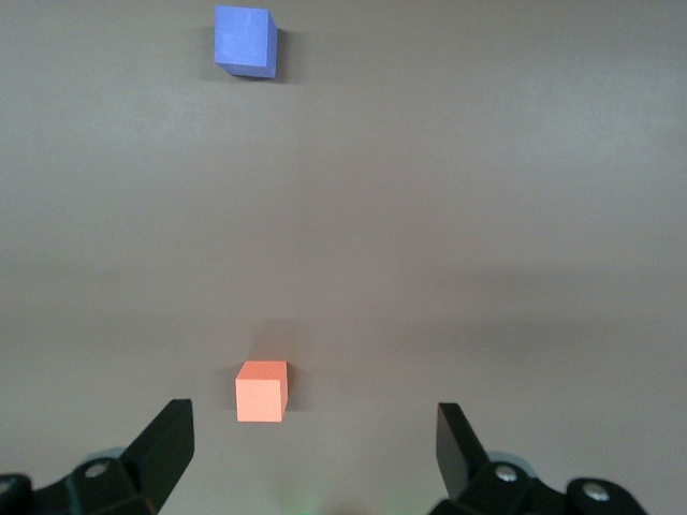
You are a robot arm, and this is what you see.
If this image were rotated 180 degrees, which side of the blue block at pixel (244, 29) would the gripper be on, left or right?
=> Left.
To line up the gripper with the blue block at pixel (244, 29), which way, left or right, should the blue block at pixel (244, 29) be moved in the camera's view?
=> Right.
